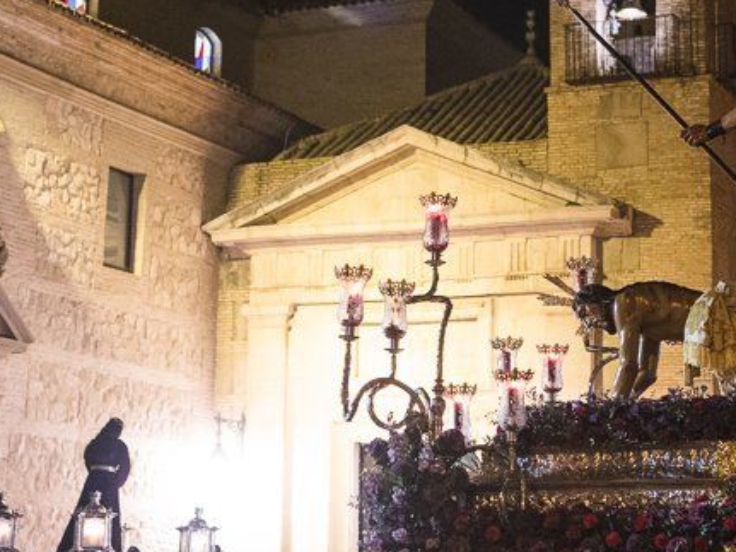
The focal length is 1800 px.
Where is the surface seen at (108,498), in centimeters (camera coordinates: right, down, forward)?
(-267, 228, 1869)

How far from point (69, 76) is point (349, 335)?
1298cm

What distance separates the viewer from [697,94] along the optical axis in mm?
24326

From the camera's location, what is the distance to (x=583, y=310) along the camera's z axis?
14.8 m

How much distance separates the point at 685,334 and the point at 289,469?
13.1 meters

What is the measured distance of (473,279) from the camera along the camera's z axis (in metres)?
24.7

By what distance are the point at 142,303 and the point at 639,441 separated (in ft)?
49.4

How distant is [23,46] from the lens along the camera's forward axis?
75.9 ft

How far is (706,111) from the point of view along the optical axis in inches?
955

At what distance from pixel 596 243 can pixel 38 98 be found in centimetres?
762

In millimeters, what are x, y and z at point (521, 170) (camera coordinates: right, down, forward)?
(2056, -1416, 23979)

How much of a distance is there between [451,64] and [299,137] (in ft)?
15.4

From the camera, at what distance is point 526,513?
1095 centimetres

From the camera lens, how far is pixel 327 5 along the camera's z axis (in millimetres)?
30879

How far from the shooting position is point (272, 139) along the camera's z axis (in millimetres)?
28390

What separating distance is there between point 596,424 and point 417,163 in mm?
14180

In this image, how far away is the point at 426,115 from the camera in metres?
27.6

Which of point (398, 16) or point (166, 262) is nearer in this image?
point (166, 262)

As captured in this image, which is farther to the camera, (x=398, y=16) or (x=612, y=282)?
(x=398, y=16)

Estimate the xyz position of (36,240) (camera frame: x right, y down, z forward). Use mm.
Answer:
(-4219, -460, 23036)
